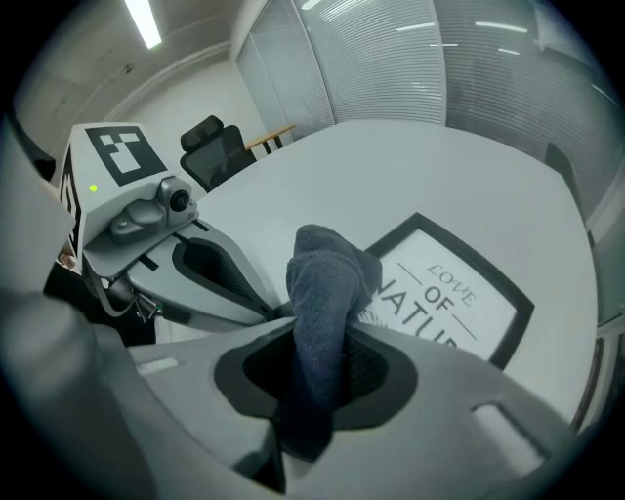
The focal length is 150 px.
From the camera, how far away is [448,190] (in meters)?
0.167

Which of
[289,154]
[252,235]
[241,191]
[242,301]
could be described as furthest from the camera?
[289,154]

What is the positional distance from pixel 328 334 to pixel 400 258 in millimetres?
101

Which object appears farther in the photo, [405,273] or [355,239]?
[355,239]

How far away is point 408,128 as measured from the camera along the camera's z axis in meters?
0.387

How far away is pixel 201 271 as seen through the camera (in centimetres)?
11.2

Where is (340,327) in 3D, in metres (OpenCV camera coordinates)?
(0.015, 0.048, 0.078)

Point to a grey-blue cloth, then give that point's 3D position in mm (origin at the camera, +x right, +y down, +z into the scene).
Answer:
(327,292), at (8, 28, 84)

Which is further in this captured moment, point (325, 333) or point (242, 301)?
point (242, 301)

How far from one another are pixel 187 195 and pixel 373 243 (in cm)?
18.5

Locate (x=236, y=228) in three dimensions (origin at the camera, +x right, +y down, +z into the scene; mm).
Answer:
(-148, -33, 261)

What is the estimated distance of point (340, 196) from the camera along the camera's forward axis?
0.224 meters

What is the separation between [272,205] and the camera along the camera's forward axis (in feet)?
0.886

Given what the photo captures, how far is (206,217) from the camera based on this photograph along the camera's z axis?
363 mm

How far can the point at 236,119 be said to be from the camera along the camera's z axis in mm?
2029

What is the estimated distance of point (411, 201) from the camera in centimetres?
17.5

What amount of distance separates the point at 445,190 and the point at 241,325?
0.291m

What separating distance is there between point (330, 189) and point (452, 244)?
194 millimetres
